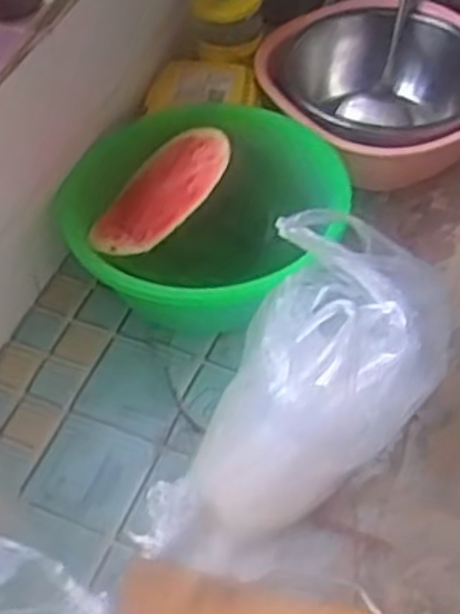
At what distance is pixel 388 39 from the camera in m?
1.096

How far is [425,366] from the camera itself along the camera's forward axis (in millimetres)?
733

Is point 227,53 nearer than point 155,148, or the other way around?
point 155,148

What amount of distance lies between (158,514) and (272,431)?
170mm

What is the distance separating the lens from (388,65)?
1.070 metres

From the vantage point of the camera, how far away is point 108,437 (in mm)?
840

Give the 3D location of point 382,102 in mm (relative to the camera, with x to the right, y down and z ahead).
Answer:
(178, -240, 1054)

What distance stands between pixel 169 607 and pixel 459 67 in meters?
0.718

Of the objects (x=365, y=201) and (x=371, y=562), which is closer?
(x=371, y=562)

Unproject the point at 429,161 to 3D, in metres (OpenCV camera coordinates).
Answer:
(0.215, -0.157, 0.972)

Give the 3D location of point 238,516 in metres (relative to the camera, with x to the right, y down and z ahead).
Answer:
(0.007, 0.175, 0.759)

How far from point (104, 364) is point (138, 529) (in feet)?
0.590

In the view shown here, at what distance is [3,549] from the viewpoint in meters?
0.547

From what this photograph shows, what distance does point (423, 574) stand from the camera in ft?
2.484

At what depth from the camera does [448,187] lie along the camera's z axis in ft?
3.398

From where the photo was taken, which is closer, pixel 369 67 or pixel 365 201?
pixel 365 201

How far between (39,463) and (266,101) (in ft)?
1.532

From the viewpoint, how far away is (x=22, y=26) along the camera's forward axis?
2.500ft

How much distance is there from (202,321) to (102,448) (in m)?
0.161

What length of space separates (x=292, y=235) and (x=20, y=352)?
0.322 metres

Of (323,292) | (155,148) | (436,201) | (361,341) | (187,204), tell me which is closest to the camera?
(361,341)

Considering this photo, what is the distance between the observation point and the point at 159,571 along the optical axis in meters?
0.735

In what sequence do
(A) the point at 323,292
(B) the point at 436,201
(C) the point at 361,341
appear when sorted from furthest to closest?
(B) the point at 436,201 → (A) the point at 323,292 → (C) the point at 361,341
